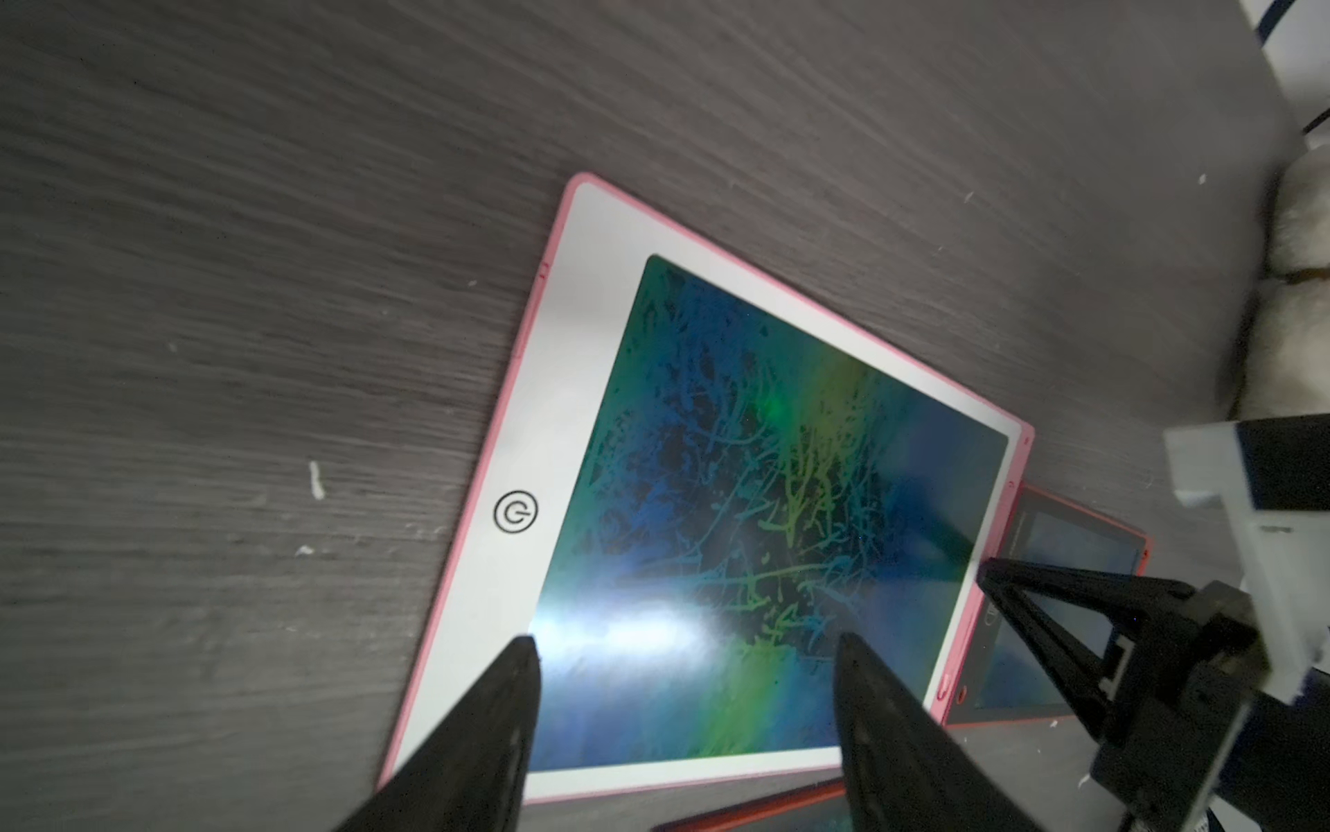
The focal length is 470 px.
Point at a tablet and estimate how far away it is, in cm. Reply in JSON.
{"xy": [756, 504], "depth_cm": 18.4}
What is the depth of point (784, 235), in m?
0.174
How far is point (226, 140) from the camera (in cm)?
10.2
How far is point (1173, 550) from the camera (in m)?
0.410
